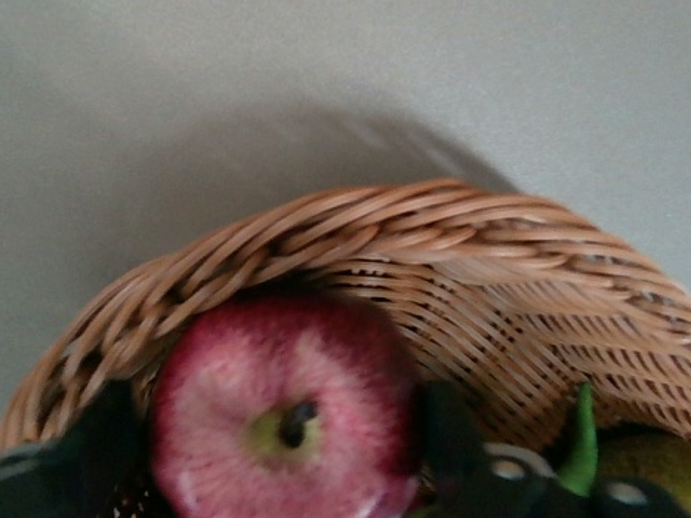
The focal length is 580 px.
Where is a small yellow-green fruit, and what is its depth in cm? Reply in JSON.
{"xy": [663, 459], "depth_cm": 18.8}
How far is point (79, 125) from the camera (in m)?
0.187
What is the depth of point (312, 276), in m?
0.165
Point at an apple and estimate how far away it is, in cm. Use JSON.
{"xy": [286, 403], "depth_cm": 13.4}
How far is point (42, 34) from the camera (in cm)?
17.7
